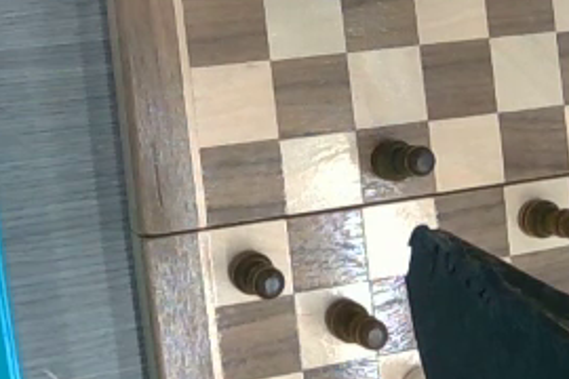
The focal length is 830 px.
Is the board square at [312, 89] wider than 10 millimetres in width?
yes
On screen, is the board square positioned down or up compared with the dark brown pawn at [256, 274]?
up
